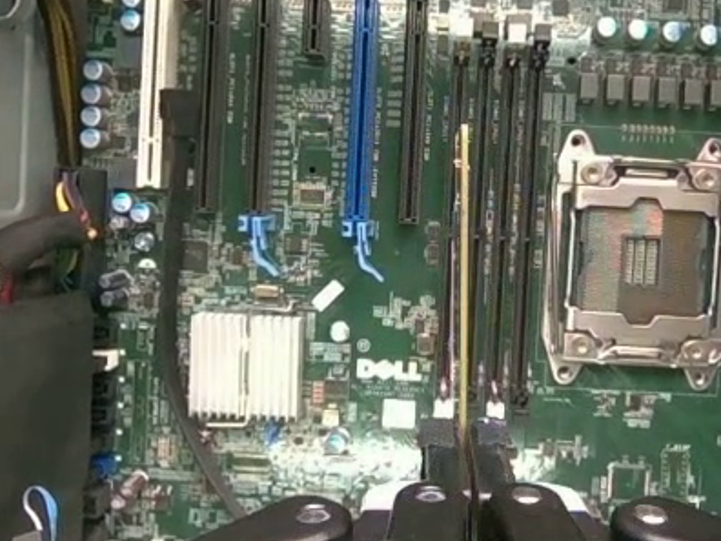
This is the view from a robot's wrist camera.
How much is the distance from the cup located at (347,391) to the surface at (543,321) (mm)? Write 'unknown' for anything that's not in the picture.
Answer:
unknown
The heatsink — depth (mm)? Write 'unknown' for anything that's not in the picture.
Answer:
~299 mm
Can you see the processor socket?
Answer:
yes
